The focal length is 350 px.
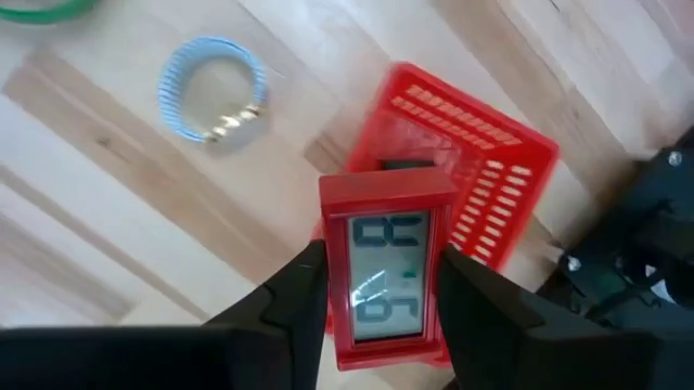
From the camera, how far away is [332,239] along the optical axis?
0.09 metres

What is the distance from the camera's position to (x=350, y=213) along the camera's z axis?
8.8 cm

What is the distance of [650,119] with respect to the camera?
27.1 cm

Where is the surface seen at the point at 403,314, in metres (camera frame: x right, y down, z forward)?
(0.016, 0.034, 0.102)

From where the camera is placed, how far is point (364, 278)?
0.10m

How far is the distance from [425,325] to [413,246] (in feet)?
0.09

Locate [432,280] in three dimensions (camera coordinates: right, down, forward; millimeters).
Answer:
(24, 23, 98)

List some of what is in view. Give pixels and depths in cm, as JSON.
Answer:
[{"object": "red digital clock", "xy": [387, 272], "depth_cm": 9.6}, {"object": "red tray", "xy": [477, 173], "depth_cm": 25.0}]

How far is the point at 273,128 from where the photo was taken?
0.761ft

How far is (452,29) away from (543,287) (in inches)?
8.20

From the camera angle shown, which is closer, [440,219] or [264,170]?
[440,219]

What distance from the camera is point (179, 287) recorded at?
24.1 cm

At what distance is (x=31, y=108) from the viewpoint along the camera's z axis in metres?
0.21

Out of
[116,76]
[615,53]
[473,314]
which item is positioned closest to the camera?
[473,314]

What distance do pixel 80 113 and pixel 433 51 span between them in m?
0.23

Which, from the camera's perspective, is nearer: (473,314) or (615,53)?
(473,314)

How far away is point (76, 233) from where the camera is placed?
0.739ft

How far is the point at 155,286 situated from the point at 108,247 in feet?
0.13
